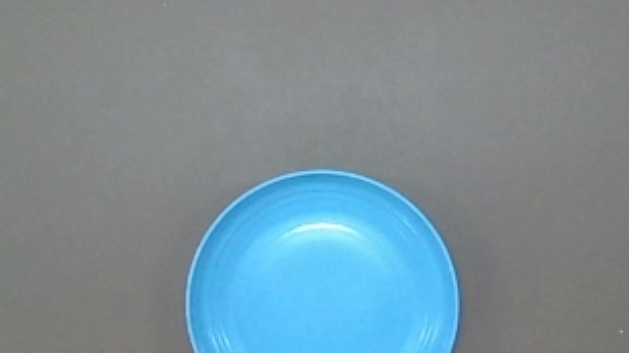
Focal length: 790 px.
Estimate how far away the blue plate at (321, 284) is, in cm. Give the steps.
Actual size ~ 19.7 cm
Edges: (186, 305), (458, 305)
Size in the image = 458 - 186 = 272 px
Depth = focal length * actual size / size in the image = 790 * 19.7 / 272 = 57.2 cm
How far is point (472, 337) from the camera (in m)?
0.597
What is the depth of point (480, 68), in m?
0.584
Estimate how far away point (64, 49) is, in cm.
58.7
